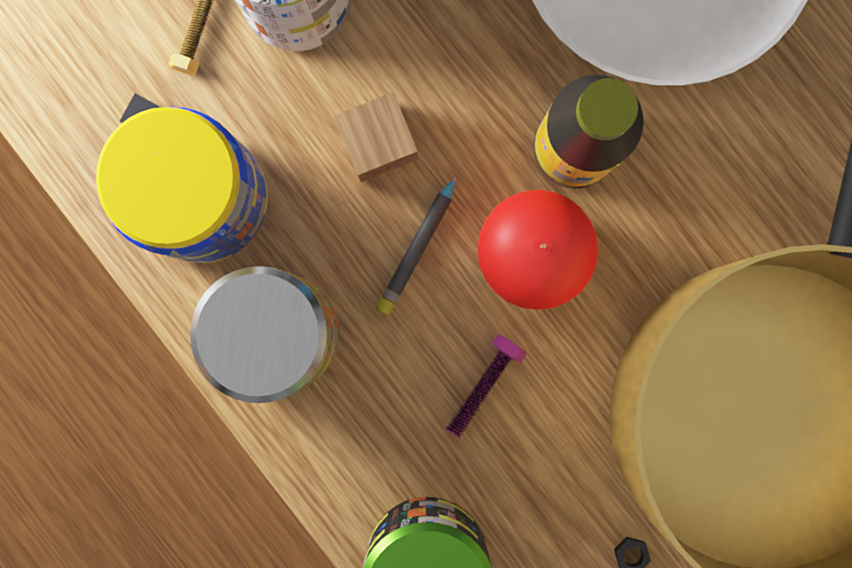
Between the bottle at column 587, row 131 and the bolt at column 192, row 40, the one lying at greater depth is the bolt.
Between the spot at pixel column 209, row 138 and the pen at column 415, row 249, the one lying at greater depth is the pen at column 415, row 249.
Between the can at column 264, row 334 and the spot at pixel column 717, row 397, the one lying at greater depth is the spot at pixel column 717, row 397.
Between the spot at pixel column 326, row 341 and the spot at pixel column 521, row 428, the one lying at greater depth is the spot at pixel column 521, row 428.
The estimated depth of the spot at pixel column 757, row 17 from the camera is seventy-eight centimetres.
A straight line from the spot at pixel column 209, row 138 to the bolt at column 192, row 40 would be thirteen centimetres long.
The camera sees the spot at pixel column 321, row 417 at a depth of eighty centimetres.
